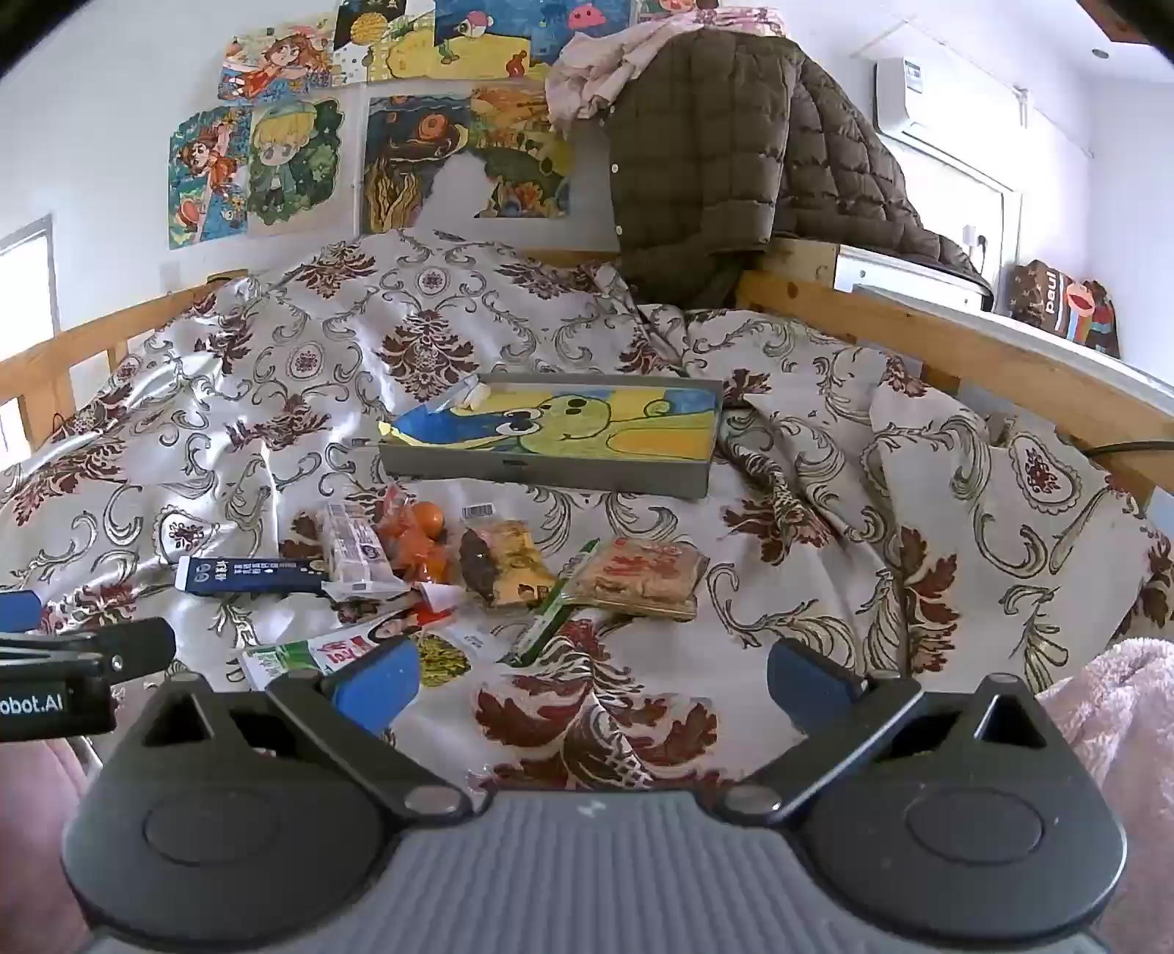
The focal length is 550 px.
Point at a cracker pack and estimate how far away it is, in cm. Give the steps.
Pixel: (639, 580)
Edges: (577, 568), (697, 583)
Size in the image = sqrt((697 - 577)^2 + (583 - 568)^2) = 121 px
Physical size: about 8.4 cm
Depth = focal length * physical size / size in the image = 550 * 8.4 / 121 = 38.2 cm
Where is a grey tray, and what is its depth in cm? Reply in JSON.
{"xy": [544, 470], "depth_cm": 52.1}
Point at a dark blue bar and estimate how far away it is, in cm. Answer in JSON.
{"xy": [250, 574], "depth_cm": 34.9}
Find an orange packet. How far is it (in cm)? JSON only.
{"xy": [419, 540], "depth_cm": 42.4}
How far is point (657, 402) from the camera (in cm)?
70.6
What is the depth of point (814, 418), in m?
0.530
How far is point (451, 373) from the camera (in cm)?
79.6
